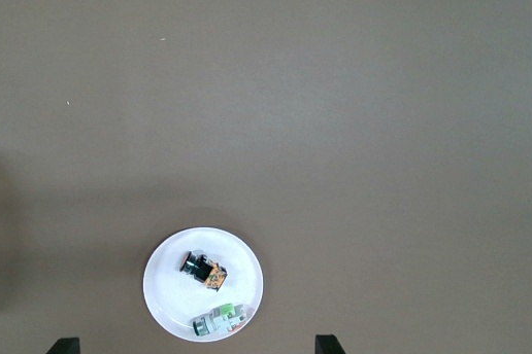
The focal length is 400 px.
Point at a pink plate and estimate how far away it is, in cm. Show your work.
Position in the image: (169, 295)
Edge pixels: (142, 285), (263, 285)
Apparent size = 263 - 142 = 121 px
True size ≈ 18.7 cm
Distance from the camera = focal length × true size / apparent size = 400 × 18.7 / 121 = 61.8 cm
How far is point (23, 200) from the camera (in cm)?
60.4
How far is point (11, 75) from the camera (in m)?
0.578
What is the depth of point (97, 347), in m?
0.640
